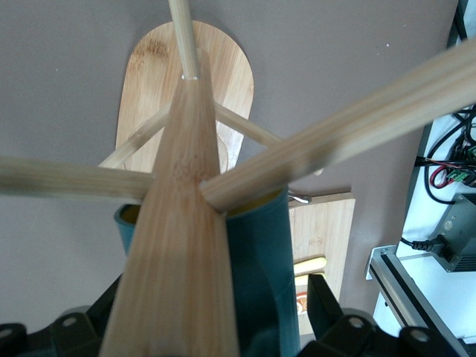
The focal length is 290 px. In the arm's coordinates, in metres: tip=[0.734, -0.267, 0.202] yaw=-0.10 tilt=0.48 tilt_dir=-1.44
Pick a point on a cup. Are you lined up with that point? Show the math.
Cup: at (256, 276)
Spot straight below the gripper: (209, 141)
Gap right in the picture: about 0.013 m
Gap up in the picture: about 0.051 m, ignoring height (the point only appears below the landing spot because of the viewpoint)
Picture right, in the arm's axes = (cos(yaw), sin(yaw)) = (cos(-0.10), sin(-0.10)) = (0.995, -0.100)
Picture up, in the arm's axes = (-sin(yaw), cos(yaw)) = (0.100, 0.995)
Move = gap right * picture right + gap up * picture up = 0.013 * (0.995, -0.100) + 0.051 * (0.100, 0.995) = (0.018, 0.049) m
Goal = tip + move = (0.734, -0.267) + (0.018, 0.049) = (0.752, -0.218) m
Distance to move = sqrt(0.018^2 + 0.049^2) = 0.052 m
Lined up (within 0.02 m)? 0.052 >= 0.02, so no
